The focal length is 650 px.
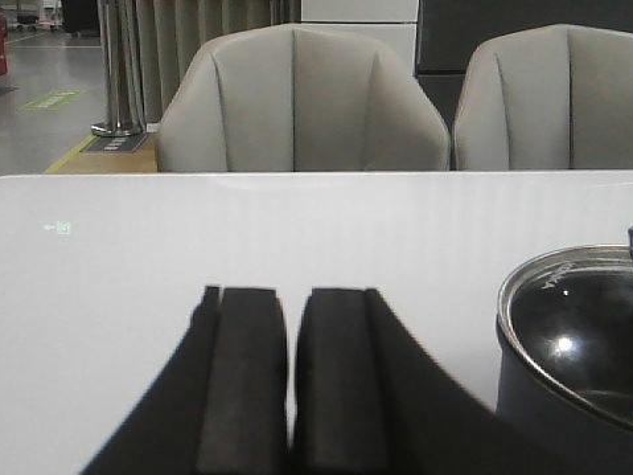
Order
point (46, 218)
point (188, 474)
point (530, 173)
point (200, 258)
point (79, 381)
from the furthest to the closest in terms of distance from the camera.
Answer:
1. point (530, 173)
2. point (46, 218)
3. point (200, 258)
4. point (79, 381)
5. point (188, 474)

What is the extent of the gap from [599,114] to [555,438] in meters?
1.00

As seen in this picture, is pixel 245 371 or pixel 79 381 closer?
pixel 245 371

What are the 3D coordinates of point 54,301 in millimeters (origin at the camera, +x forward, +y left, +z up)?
(549, 221, -53)

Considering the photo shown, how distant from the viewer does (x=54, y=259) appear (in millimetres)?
614

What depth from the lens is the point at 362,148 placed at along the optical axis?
3.726 ft

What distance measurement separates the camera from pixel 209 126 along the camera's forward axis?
107.6 centimetres

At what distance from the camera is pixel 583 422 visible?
0.29 m

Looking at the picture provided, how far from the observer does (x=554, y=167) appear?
3.908ft

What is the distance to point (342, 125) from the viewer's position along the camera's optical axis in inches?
44.84

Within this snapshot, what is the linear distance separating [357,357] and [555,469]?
3.3 centimetres

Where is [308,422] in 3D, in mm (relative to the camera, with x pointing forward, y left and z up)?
(86, 1, -24)

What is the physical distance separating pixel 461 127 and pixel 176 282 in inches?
25.91

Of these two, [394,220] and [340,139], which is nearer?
[394,220]

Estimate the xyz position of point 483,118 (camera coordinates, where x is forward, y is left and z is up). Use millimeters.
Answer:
(1106, -284, 203)

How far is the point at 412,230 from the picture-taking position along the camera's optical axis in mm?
704

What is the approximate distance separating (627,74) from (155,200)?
0.87 meters

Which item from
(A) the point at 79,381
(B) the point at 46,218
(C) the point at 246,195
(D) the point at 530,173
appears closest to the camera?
(A) the point at 79,381

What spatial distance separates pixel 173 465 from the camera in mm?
72

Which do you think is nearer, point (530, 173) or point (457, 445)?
point (457, 445)

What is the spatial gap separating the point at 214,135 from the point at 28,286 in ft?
1.86

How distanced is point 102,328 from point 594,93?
99.3 centimetres

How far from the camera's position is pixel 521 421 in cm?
33.5
